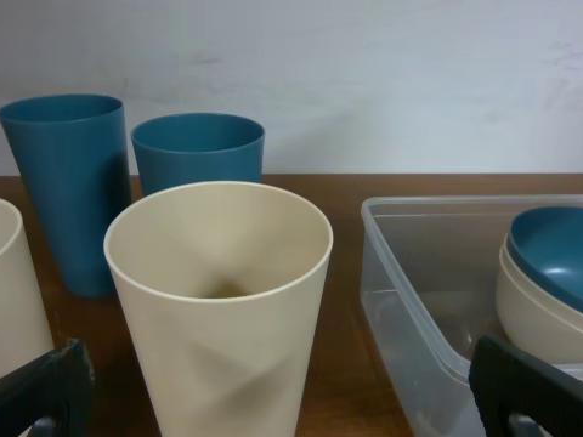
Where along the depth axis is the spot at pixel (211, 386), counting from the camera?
6.1 in

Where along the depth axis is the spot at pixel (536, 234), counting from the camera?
13.7 in

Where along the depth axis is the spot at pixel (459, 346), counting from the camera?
13.2 in

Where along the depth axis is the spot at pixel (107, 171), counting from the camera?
12.4 in

